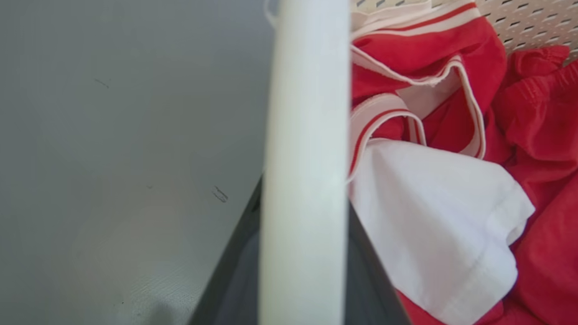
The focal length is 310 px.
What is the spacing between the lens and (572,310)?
0.415 ft

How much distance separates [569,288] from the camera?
0.13 meters

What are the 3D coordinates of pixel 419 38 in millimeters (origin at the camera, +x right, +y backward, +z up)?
(60, -137, 57)

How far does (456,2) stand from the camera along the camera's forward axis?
0.451 ft

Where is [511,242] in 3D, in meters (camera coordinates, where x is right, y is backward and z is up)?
(0.098, -0.133, -0.035)

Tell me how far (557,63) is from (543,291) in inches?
4.66

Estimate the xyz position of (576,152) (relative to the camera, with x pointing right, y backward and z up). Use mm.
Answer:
(124, -127, 4)

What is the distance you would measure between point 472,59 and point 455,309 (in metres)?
0.11

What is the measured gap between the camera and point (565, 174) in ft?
0.42

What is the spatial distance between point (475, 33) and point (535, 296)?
119 millimetres

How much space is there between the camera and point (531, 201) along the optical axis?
5.29 inches

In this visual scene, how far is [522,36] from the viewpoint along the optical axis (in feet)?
0.52

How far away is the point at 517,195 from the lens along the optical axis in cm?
13.0

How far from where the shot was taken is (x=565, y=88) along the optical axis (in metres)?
0.15

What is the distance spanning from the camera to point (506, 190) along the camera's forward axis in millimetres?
129
